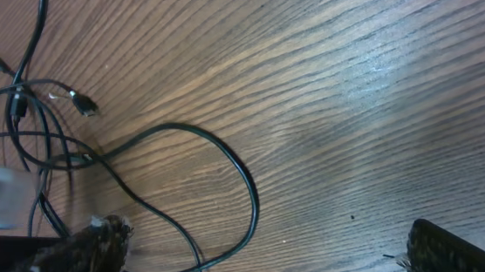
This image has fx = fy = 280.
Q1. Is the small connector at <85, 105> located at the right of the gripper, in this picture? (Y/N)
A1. N

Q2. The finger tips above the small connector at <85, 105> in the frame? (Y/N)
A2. N

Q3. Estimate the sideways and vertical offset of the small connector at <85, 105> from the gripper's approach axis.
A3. left by 7.3 inches / down by 0.9 inches

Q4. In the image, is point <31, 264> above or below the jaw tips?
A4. below

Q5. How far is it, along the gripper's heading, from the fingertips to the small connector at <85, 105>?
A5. ~7.4 inches

